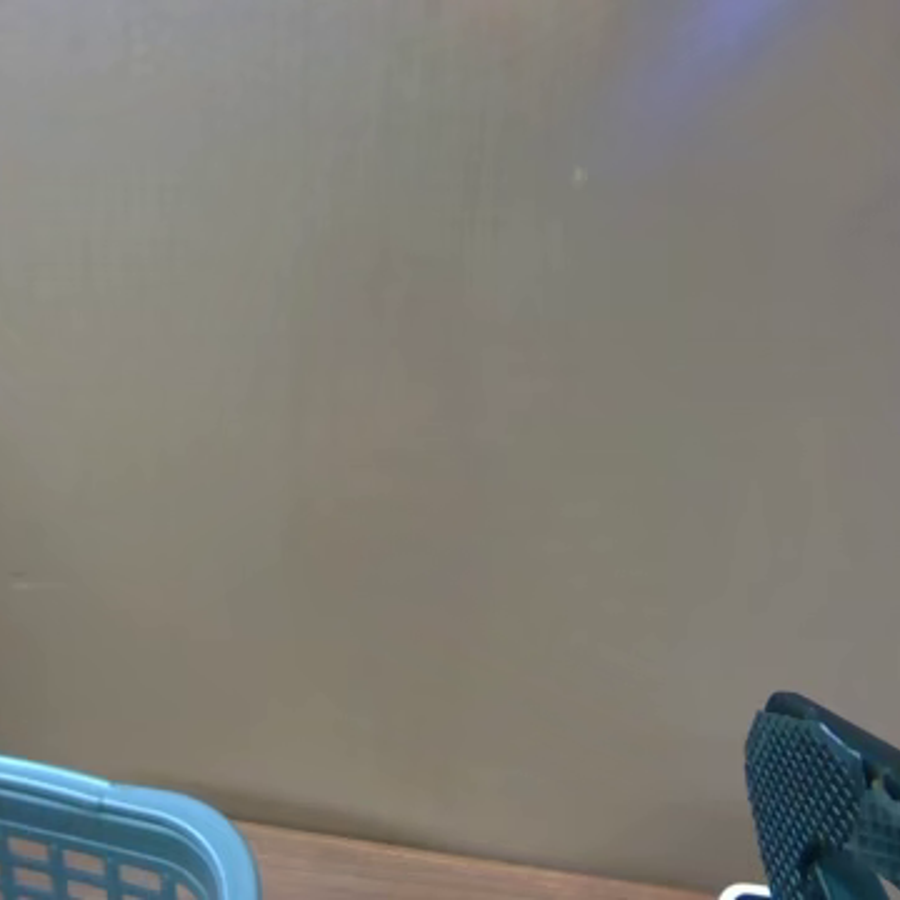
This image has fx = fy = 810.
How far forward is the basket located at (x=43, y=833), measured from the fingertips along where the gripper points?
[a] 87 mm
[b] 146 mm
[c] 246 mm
c
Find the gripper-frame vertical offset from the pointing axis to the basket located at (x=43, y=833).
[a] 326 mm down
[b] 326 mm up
a
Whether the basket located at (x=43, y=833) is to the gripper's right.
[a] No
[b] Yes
a
